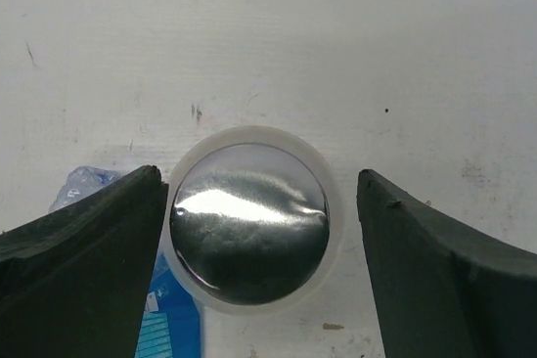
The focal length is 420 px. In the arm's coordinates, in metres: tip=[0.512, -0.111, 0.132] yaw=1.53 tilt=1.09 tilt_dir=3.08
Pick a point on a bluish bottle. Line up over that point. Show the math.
Bluish bottle: at (83, 182)
Going straight down, the gripper lands at: (258, 176)
Error right in the image ≈ -0.095 m
Error up in the image ≈ 0.003 m
Image right, in the arm's axes = (cos(yaw), sin(yaw)) = (cos(1.53), sin(1.53)) = (0.041, 0.999)
Image up, in the arm's axes = (-sin(yaw), cos(yaw)) = (-0.999, 0.041)
Move = error right × image right + error up × image up = -0.095 × (0.041, 0.999) + 0.003 × (-0.999, 0.041) = (-0.007, -0.095) m
Goal = tip + move = (0.512, -0.111) + (-0.007, -0.095) = (0.505, -0.206) m
Distance to move = √((-0.007)² + (-0.095)²) = 0.095 m
Lined up to begin with (within 0.02 m)? 0.095 ≥ 0.02, so no
